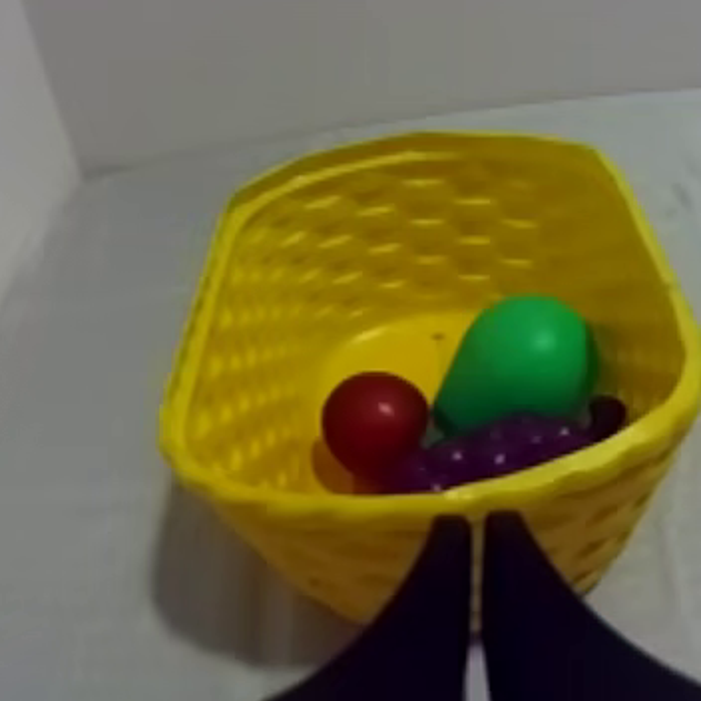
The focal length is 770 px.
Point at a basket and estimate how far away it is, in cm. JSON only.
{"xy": [409, 228], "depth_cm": 39.5}
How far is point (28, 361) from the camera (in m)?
0.452
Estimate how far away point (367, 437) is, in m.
0.323
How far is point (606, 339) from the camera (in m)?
0.338
